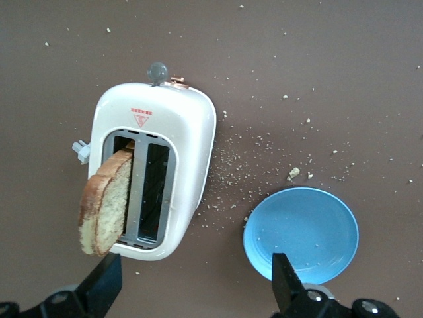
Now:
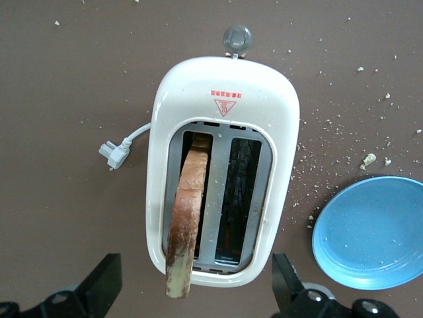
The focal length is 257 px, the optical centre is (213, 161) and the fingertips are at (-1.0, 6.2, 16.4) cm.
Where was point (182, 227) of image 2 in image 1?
[89, 199]
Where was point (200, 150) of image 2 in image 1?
[129, 150]
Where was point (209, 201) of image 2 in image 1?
[132, 190]
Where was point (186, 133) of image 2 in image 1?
[117, 137]
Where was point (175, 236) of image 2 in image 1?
[84, 205]
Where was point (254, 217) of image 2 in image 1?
[165, 205]
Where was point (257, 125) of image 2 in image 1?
[164, 135]
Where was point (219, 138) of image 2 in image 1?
[138, 142]
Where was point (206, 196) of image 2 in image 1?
[131, 185]
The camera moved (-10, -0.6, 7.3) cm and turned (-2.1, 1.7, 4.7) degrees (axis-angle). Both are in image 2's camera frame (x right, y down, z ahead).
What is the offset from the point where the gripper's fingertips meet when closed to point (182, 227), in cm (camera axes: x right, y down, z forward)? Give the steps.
In image 1: (89, 199)
Lens distortion: small
Without the rotation = (89, 199) rotated by (2.1, -1.7, -4.7) degrees = (83, 200)
Disparity in x = 83 − 182 = -99 px
Pixels from centre = 83 − 213 = -130 px
Depth = (focal length × move right − pixels from centre × move ahead) ÷ disparity = (257 × (-10) − (-130) × 7.3) ÷ (-99) = (-2570 − (-949)) ÷ (-99) = -1621 ÷ (-99) = 16.4 cm
Right of the camera = (x − centre x) × depth ÷ focal length = (182 − 213) × 16.4 ÷ 257 = -2.0 cm
Down from the camera = (y − centre y) × depth ÷ focal length = (227 − 161) × 16.4 ÷ 257 = 4.2 cm
Offset = (right, down, depth) − fingertips = (-2.0, 4.2, 16.4) − (-1.0, 6.2, 16.4) = (-1.0, -2.0, 0.0) cm
Between the fingers? no
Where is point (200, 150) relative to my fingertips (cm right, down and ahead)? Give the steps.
In image 1: (129, 150)
Lens distortion: small
Without the rotation = (129, 150) rotated by (2.1, -1.7, -4.7) degrees = (119, 148)
Disparity in x = 119 − 200 = -81 px
Pixels from centre = 119 − 213 = -94 px
Depth = (focal length × move right − pixels from centre × move ahead) ÷ disparity = (257 × (-10) − (-94) × 7.3) ÷ (-81) = (-2570 − (-686.2)) ÷ (-81) = -1883.8 ÷ (-81) = 23.3 cm
Right of the camera = (x − centre x) × depth ÷ focal length = (200 − 213) × 23.3 ÷ 257 = -1.2 cm
Down from the camera = (y − centre y) × depth ÷ focal length = (150 − 161) × 23.3 ÷ 257 = -1.0 cm
Offset = (right, down, depth) − fingertips = (-1.2, -1.0, 23.3) − (-1.0, 6.2, 16.4) = (-0.2, -7.2, 6.9) cm
Between the fingers? no
